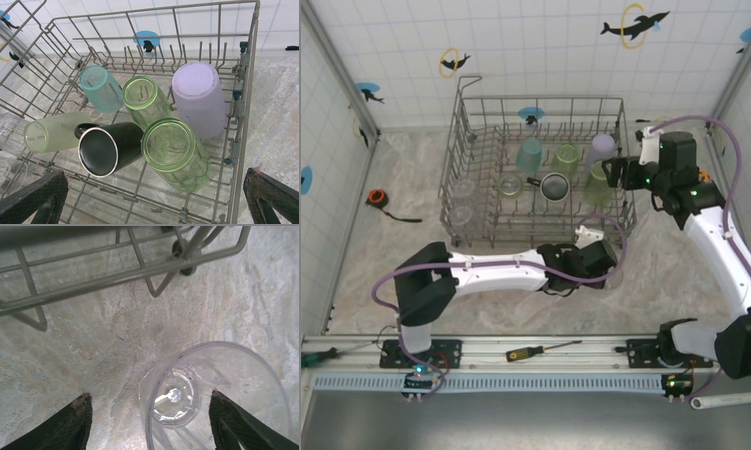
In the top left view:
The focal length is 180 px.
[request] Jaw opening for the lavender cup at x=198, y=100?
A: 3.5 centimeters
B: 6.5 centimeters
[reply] B
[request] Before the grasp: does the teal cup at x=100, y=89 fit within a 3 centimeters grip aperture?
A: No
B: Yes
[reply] A
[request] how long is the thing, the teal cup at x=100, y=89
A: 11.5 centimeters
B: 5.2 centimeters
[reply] A
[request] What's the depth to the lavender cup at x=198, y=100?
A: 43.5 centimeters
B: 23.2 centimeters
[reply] B
